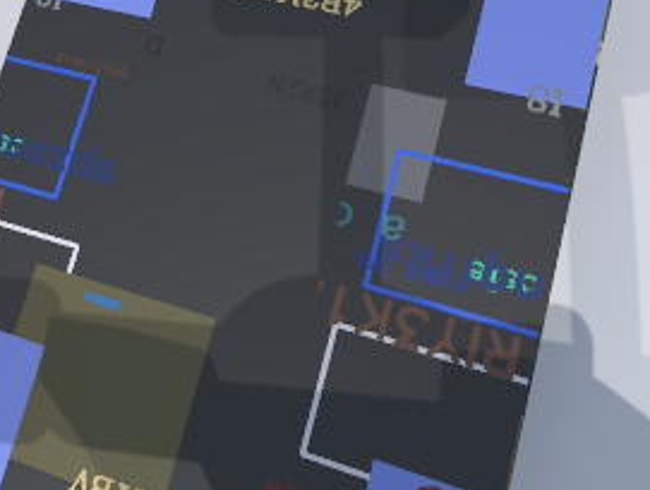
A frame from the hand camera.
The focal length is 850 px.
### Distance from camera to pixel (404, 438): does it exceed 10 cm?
yes

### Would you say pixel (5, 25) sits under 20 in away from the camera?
yes

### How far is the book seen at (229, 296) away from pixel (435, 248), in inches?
2.1 in

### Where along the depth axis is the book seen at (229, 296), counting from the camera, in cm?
23.0 cm

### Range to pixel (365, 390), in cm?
22.6 cm

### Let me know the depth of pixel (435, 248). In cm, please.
23.0 cm

